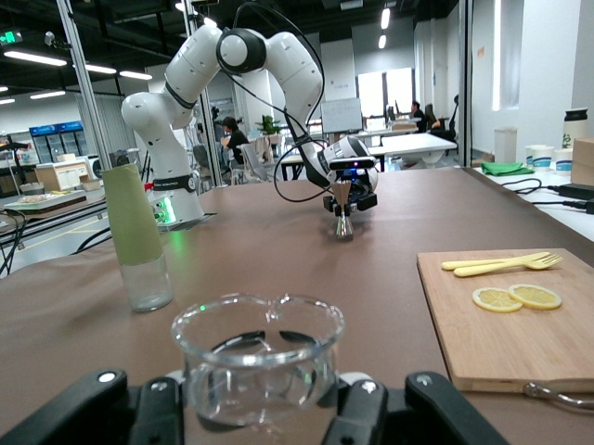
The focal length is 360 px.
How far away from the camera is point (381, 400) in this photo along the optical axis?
4.13 inches

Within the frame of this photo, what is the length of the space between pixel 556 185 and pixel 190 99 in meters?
1.074

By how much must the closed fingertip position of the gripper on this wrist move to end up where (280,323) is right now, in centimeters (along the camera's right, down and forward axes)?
(0.2, -1.1, 1.4)

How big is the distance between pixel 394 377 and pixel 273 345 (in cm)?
26.0

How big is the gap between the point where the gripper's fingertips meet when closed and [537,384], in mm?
293

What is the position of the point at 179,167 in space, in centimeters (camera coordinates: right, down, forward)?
(-36.1, -17.1, 108.0)

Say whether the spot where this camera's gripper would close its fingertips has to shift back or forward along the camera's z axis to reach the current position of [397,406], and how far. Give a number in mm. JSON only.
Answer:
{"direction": "back", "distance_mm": 61}

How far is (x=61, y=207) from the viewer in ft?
5.767

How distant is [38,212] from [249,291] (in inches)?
60.39

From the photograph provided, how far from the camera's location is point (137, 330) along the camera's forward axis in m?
0.527

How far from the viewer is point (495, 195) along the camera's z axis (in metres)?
1.031

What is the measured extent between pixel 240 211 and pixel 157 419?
1.129 m

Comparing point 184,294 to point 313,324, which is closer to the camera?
point 313,324

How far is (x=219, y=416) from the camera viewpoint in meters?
0.091

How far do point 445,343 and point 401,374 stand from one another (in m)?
0.062

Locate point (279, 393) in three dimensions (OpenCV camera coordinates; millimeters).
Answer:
(-6, 50, 105)

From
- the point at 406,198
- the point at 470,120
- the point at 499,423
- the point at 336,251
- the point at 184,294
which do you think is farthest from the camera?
the point at 470,120

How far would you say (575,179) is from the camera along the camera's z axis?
3.509 ft

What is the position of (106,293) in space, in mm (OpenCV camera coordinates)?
(-365, 131, 673)

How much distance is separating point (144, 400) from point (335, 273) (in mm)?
552

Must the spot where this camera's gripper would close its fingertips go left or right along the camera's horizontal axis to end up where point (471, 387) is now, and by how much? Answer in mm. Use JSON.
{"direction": "right", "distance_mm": 175}

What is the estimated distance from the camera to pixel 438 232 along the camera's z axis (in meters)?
0.788

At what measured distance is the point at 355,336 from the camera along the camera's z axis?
451mm

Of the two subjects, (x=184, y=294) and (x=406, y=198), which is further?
(x=406, y=198)

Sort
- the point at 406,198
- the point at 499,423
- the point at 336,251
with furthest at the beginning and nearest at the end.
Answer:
the point at 406,198 > the point at 336,251 > the point at 499,423

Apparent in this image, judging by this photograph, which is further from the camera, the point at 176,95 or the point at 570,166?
the point at 570,166

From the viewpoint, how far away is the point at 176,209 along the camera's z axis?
108.9 cm
